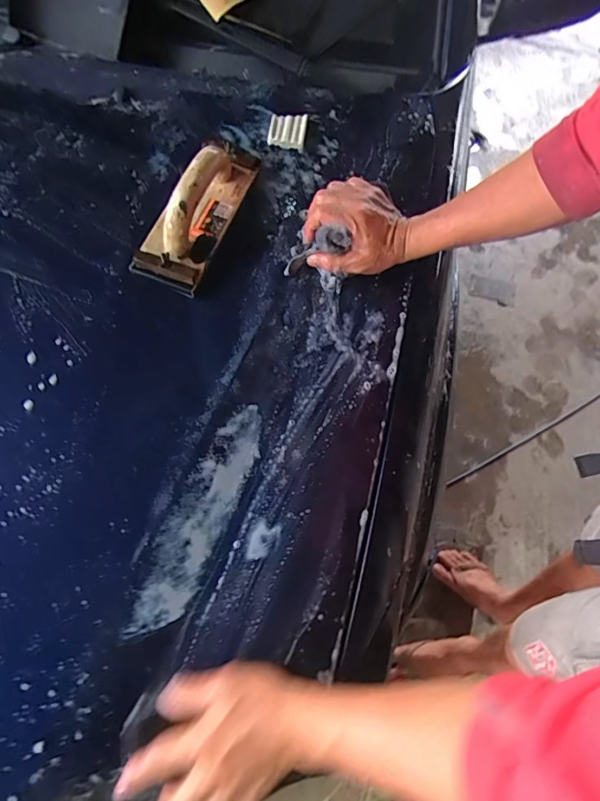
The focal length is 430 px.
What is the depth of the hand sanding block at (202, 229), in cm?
52.1
